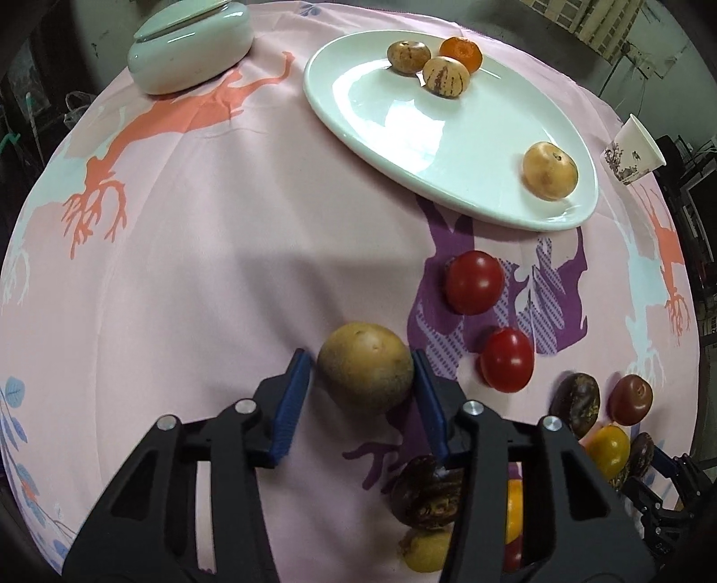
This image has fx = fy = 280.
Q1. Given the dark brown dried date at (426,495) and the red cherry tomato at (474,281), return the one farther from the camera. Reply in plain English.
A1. Between the dark brown dried date at (426,495) and the red cherry tomato at (474,281), the more distant from the lens is the red cherry tomato.

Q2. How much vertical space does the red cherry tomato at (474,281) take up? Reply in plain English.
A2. The red cherry tomato at (474,281) stands 2 centimeters high.

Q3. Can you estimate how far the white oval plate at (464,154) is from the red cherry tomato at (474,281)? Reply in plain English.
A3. In the real scene, the red cherry tomato at (474,281) and the white oval plate at (464,154) are separated by 11 centimeters, point to point.

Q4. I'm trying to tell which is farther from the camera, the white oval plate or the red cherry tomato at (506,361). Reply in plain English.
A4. Ranking the white oval plate and the red cherry tomato at (506,361) by depth, the farther comes out as the white oval plate.

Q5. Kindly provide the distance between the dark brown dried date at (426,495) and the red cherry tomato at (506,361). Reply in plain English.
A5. The dark brown dried date at (426,495) and the red cherry tomato at (506,361) are 7 centimeters apart.

